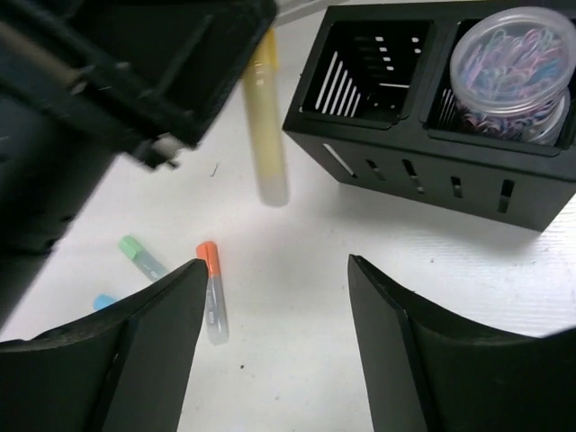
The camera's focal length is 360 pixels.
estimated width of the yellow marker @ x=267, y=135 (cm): 1.7
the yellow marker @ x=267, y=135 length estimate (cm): 8.5
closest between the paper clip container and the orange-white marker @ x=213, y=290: paper clip container
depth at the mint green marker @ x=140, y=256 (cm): 48.1
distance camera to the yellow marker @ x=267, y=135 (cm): 19.3
